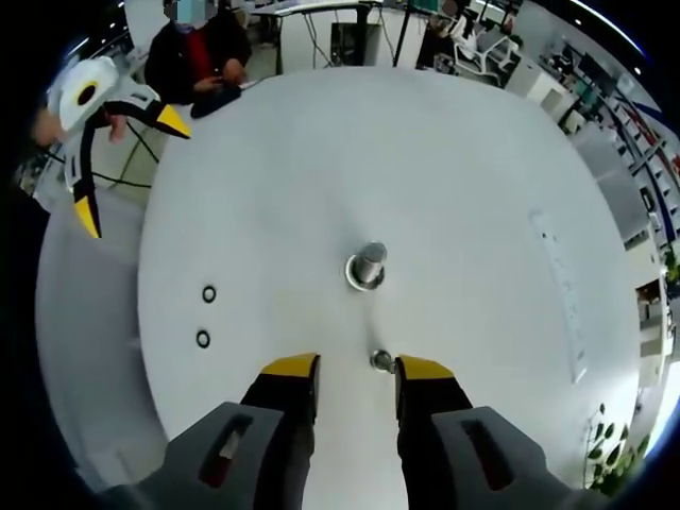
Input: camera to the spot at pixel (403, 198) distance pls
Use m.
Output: 0.249 metres
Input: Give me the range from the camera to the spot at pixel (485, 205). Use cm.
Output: 25.7 centimetres
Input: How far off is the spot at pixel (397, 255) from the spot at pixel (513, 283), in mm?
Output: 158 millimetres
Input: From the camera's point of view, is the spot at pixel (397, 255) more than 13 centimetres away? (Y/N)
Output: Y
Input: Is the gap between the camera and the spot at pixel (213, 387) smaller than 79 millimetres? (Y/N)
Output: N
